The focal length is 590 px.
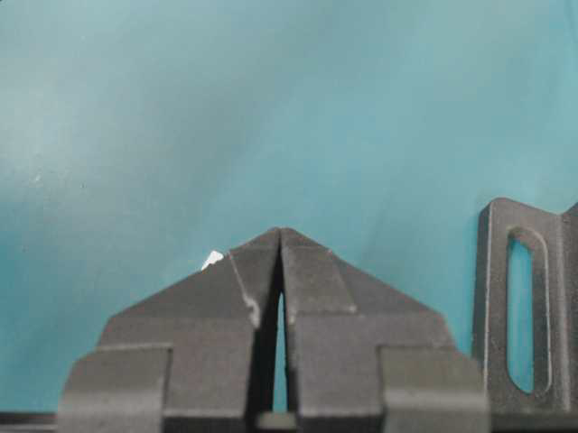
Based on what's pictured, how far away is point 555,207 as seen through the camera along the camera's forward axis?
10.24 inches

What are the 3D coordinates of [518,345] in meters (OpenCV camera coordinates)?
(0.086, 0.045, 0.217)

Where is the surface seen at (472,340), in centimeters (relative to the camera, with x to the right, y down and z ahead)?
(6.8, 4.3, 21.5)

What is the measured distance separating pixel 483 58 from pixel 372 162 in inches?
4.22

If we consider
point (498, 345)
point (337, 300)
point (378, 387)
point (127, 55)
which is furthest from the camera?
point (127, 55)

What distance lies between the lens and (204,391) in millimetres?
67

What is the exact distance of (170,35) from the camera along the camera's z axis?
25.9cm

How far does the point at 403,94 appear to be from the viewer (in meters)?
0.28

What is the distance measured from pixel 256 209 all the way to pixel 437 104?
11.4 centimetres

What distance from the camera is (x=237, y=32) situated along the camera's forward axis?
271 millimetres

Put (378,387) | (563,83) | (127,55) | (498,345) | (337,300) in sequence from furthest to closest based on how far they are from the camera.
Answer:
1. (563,83)
2. (127,55)
3. (498,345)
4. (337,300)
5. (378,387)

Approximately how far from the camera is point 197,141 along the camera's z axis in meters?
0.23

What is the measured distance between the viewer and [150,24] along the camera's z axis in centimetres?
26.0

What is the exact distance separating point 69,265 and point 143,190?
0.04 m

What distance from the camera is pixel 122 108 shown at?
23.1 cm

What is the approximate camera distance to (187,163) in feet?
0.74

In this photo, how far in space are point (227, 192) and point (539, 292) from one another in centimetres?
12.8

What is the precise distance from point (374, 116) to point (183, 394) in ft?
0.71

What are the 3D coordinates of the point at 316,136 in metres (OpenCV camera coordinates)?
(0.013, -0.037, 0.249)

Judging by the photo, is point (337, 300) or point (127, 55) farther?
point (127, 55)

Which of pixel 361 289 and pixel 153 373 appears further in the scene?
pixel 361 289

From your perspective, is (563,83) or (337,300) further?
(563,83)

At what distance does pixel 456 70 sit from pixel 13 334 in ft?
0.77
